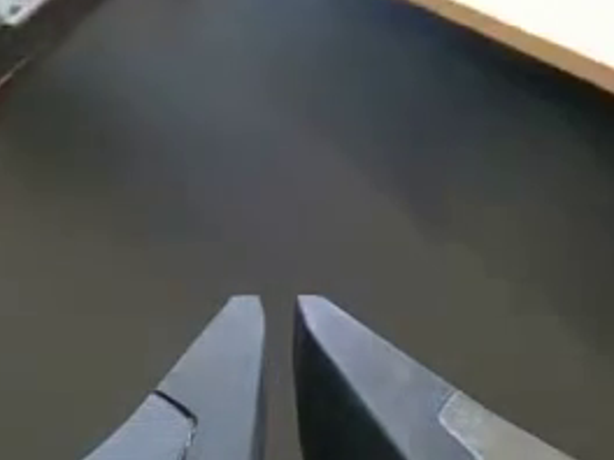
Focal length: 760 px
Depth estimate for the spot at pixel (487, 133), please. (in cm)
roughly 31.1 centimetres
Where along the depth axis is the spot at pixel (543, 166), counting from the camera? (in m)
roughly 0.295 metres
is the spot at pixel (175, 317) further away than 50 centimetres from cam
no
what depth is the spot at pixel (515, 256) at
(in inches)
roughly 11.2 inches
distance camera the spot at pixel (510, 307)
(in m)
roughly 0.275 metres
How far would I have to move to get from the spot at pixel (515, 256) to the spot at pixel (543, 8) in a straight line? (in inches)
roughly 3.4 inches
